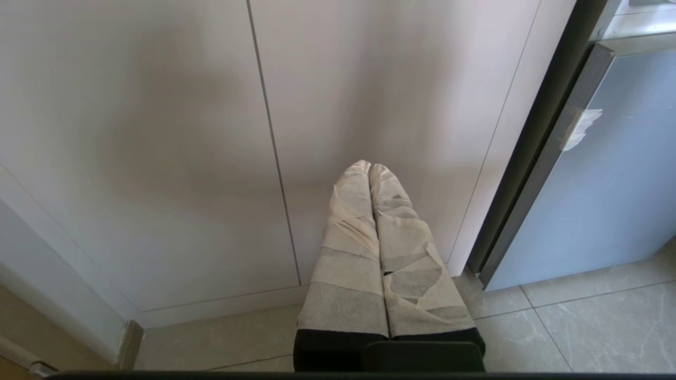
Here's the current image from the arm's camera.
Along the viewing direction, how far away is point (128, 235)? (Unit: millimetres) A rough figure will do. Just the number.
716
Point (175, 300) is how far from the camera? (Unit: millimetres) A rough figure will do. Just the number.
920
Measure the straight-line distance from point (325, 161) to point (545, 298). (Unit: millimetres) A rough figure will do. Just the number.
899
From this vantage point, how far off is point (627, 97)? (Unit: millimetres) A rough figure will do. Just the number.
621
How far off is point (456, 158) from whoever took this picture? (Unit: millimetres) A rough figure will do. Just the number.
762
